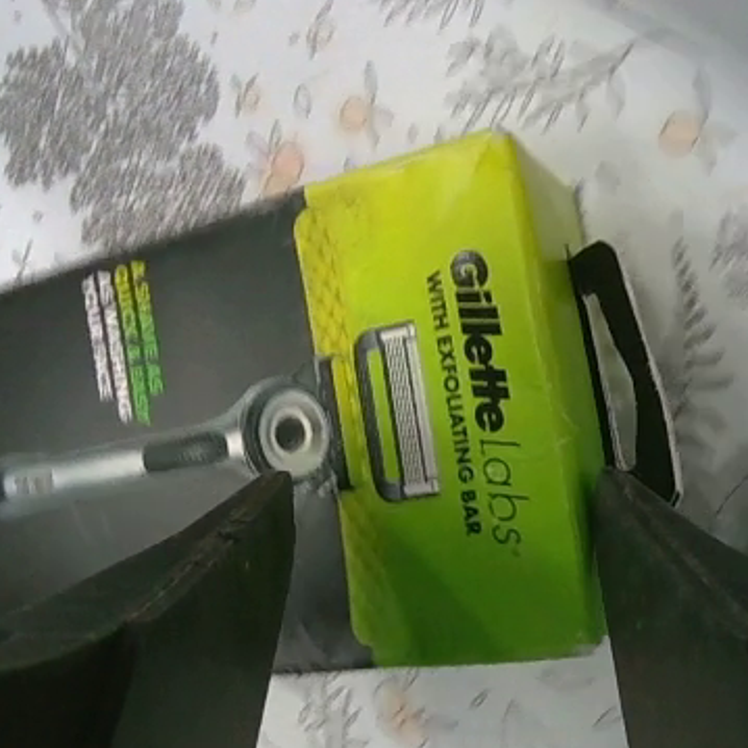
Along the gripper's pointing direction, would the box @ (x=374, y=336) lie beyond a 4 cm advance?
A: No B: Yes
A
What distance along the pointing axis separates the jaws from the floral cloth @ (x=59, y=69)?
A: 8.0 cm B: 17.0 cm C: 1.8 cm D: 3.8 cm
B
Is the floral cloth @ (x=59, y=69) on the gripper's right or left side?
A: left B: right
A
distance left right from fingers to the box @ (x=374, y=336)?
1.3 cm left
